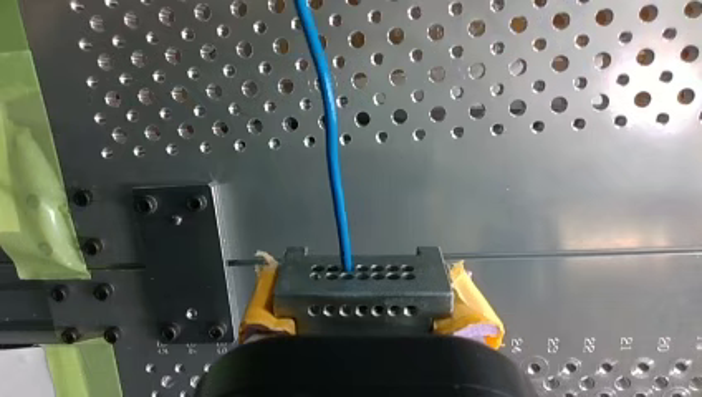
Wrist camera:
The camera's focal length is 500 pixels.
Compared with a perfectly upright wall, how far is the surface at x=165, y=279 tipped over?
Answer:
88°
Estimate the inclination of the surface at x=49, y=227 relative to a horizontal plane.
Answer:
7°
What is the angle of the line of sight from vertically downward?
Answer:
16°
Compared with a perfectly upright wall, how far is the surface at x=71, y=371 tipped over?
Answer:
89°
